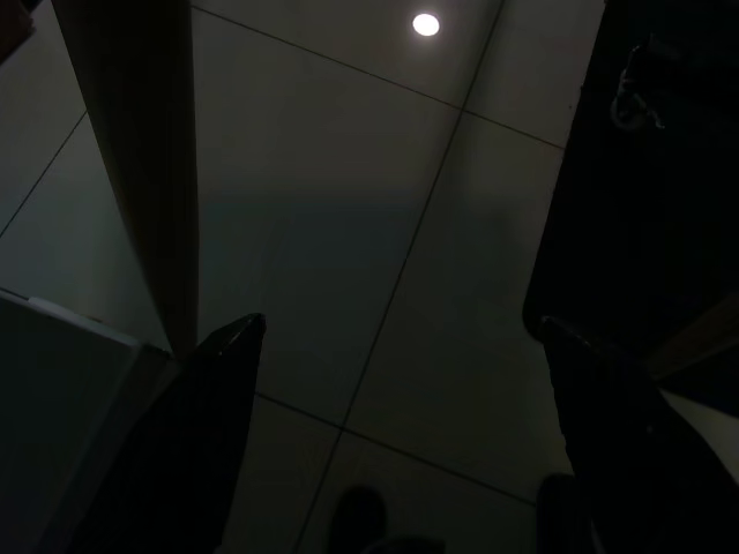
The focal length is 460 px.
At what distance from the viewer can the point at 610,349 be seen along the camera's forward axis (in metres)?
0.091

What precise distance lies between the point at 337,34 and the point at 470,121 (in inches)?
12.23

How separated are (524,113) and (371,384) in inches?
23.07

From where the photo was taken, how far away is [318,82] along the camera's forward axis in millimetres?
857

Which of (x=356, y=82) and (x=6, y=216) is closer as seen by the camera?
(x=6, y=216)

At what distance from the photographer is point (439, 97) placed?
0.871 metres

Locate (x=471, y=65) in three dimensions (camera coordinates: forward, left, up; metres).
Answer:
(0.897, -0.200, 0.416)

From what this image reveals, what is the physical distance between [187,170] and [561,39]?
0.916m

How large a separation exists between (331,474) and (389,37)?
79.7cm

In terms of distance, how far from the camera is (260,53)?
86.2cm

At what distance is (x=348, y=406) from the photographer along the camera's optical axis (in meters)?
0.691

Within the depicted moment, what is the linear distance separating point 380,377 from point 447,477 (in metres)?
0.174

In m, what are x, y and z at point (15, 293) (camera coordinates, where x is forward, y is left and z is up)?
(0.697, 0.541, -0.025)

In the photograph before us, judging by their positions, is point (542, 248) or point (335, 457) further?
point (542, 248)

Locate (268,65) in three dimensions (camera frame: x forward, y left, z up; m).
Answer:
(0.857, 0.189, 0.397)

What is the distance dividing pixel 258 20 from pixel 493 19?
471 millimetres

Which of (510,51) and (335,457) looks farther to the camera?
(510,51)

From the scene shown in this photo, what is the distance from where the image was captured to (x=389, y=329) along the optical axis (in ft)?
2.401

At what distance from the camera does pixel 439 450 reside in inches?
26.92

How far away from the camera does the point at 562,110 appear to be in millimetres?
884

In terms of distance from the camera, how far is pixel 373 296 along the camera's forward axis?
0.747m
